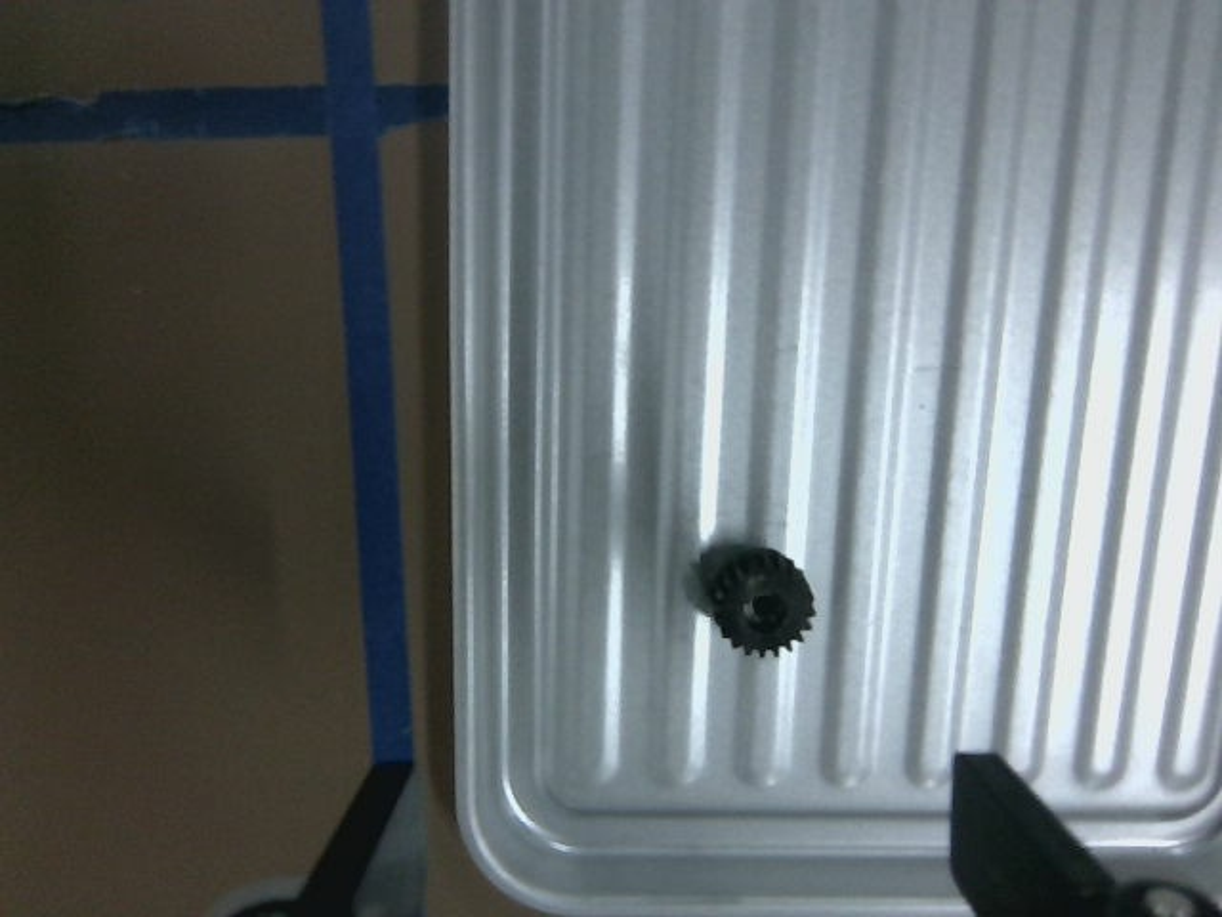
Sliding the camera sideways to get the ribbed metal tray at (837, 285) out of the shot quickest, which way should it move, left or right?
left
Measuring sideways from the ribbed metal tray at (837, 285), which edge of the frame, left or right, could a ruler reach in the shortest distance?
right
